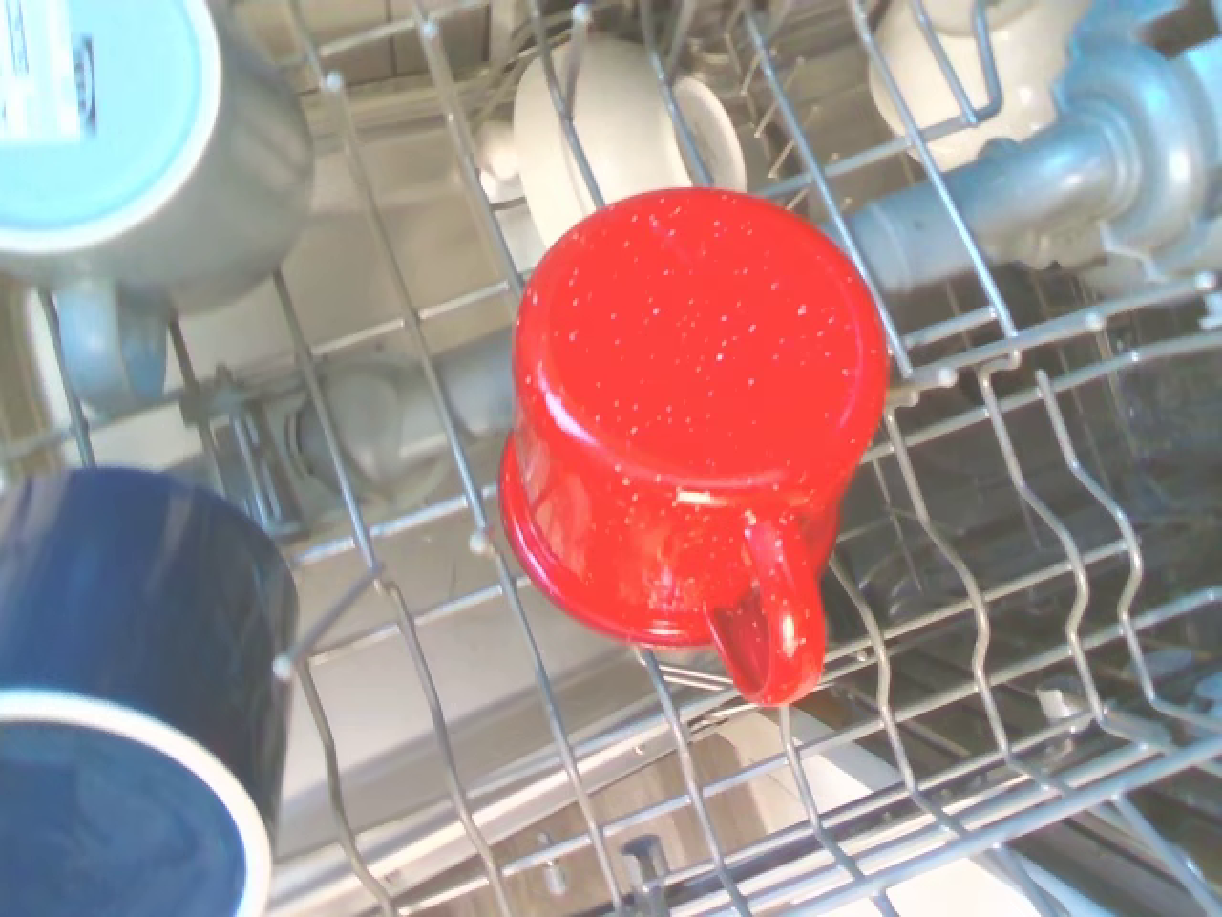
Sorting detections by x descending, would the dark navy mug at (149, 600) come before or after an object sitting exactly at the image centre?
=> After.
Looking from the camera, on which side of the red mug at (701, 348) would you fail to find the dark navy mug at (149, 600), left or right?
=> Right.
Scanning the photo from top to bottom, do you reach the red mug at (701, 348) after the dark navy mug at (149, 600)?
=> No.
